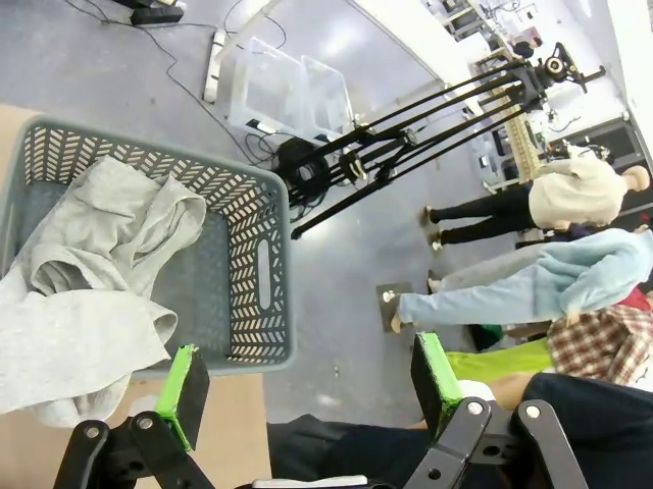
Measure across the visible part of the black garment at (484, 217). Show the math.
Physical size ≈ 29.3 cm
Edge pixels: (479, 198), (490, 237)
Apparent size = √((490 − 479)² + (237 − 198)²) = 41 px
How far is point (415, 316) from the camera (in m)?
2.048
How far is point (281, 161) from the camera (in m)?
1.858
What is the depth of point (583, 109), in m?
3.875
